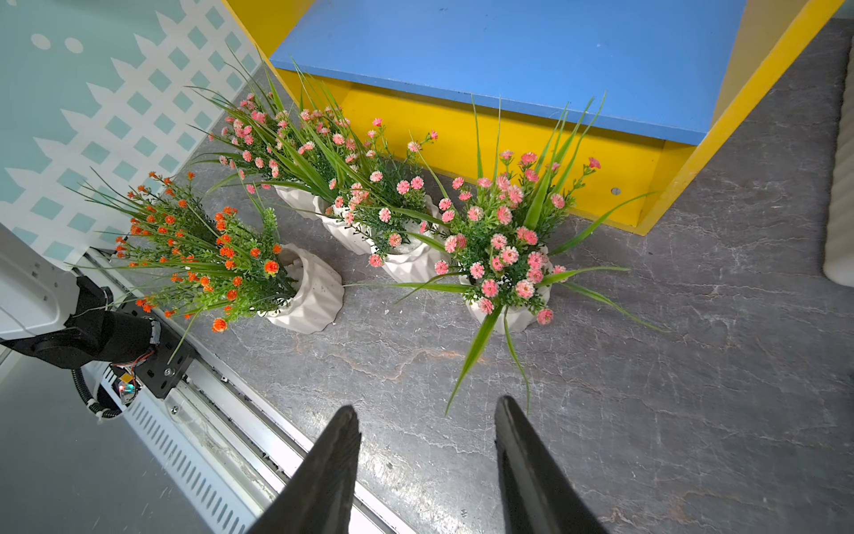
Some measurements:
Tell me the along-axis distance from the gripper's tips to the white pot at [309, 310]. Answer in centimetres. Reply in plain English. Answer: The forward offset of the white pot at [309, 310] from the gripper's fingertips along the approach axis is 22.4 centimetres.
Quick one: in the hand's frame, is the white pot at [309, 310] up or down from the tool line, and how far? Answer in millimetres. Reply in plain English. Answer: The up/down move of the end effector in its own frame that lines it up with the white pot at [309, 310] is 118 millimetres down.
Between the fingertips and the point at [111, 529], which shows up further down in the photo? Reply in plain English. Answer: In the photo, the point at [111, 529] appears further down.
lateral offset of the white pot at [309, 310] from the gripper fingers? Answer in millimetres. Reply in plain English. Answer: The sideways correction needed to align the end effector with the white pot at [309, 310] is 131 millimetres to the left.
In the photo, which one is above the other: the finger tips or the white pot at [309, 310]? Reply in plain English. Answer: The white pot at [309, 310] appears above the finger tips in the photo.
